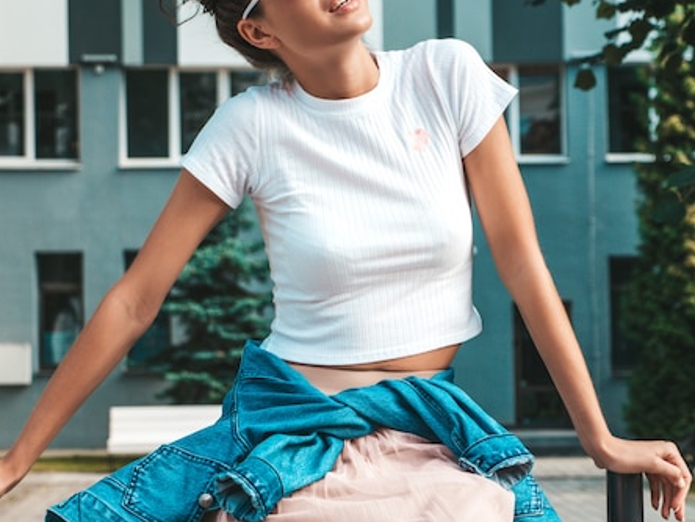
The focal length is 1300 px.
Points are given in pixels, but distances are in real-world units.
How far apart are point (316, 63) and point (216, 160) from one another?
0.21 meters

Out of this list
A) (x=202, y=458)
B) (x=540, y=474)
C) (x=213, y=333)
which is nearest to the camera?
(x=202, y=458)

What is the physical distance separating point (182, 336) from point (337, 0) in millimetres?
18953

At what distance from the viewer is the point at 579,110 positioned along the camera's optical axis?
69.4 ft

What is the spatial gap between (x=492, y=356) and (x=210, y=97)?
20.5 feet

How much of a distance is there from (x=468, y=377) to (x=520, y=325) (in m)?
1.40

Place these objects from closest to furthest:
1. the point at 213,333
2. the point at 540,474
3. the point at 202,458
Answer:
the point at 202,458, the point at 540,474, the point at 213,333

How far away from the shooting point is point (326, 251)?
1868mm

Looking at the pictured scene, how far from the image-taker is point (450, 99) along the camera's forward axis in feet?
6.42

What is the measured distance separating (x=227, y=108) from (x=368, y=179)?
0.84 ft

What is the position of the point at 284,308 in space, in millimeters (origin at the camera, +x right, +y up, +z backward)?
(-95, -70, -1946)

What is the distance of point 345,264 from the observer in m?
1.87

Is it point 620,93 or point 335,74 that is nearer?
point 335,74

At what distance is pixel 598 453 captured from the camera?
187 cm

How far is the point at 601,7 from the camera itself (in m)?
6.10

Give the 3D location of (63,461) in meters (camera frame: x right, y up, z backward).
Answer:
(-4.02, -2.84, -18.36)

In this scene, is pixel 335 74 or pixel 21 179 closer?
pixel 335 74

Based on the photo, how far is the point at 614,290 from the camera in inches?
838

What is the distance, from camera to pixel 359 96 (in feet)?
6.47

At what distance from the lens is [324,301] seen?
189 cm

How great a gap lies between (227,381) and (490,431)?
57.3 feet

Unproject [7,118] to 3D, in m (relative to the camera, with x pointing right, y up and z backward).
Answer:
(-5.51, 2.30, -21.03)
